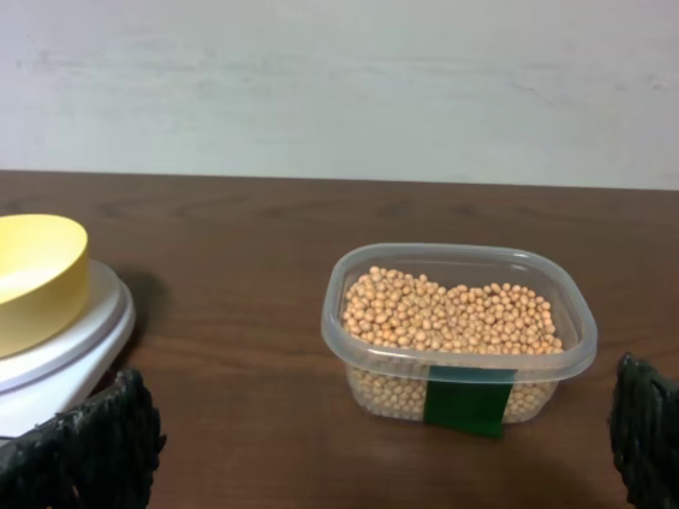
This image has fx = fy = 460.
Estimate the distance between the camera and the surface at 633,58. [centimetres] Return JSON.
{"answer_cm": 51.0}
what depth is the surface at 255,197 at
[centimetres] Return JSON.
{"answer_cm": 58.7}
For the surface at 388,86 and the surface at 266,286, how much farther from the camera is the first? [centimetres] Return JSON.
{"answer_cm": 13.2}
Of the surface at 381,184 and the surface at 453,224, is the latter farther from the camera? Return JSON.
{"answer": false}
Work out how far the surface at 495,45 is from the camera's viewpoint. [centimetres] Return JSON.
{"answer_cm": 51.9}
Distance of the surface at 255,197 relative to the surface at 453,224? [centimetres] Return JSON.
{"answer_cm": 24.8}
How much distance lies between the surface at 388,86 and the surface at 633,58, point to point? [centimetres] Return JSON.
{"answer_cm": 29.0}
